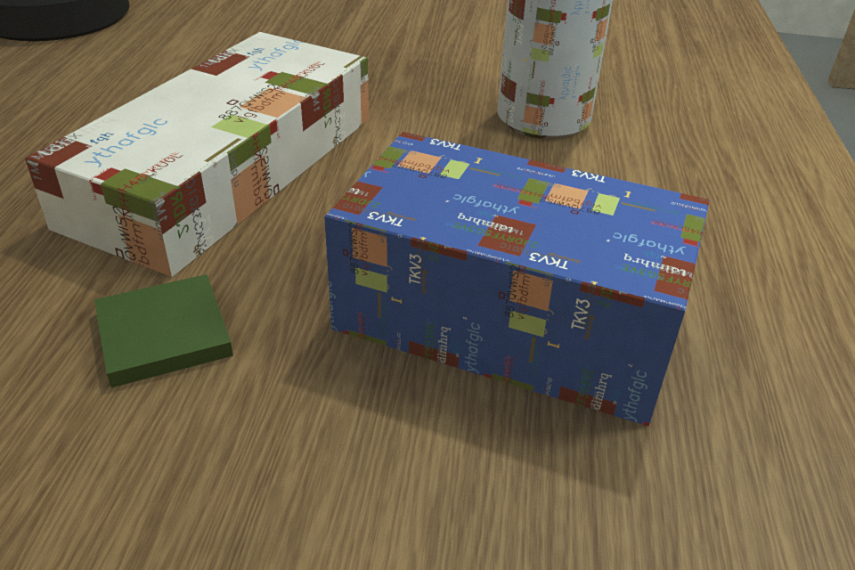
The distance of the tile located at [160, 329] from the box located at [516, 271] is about 173 mm.
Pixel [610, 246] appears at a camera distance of 331 mm.
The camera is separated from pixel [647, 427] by 344 mm.
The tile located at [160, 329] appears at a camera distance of 370 mm.
